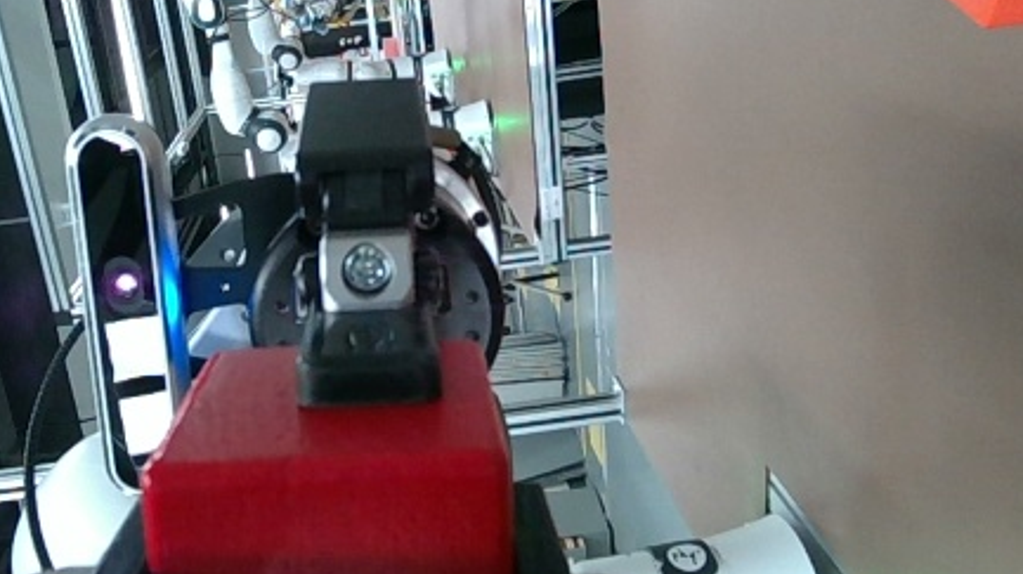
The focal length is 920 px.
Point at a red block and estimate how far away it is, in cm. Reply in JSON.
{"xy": [331, 544], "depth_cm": 12.1}
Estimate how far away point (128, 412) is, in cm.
31.2
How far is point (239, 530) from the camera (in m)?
0.121
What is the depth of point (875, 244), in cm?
70.6
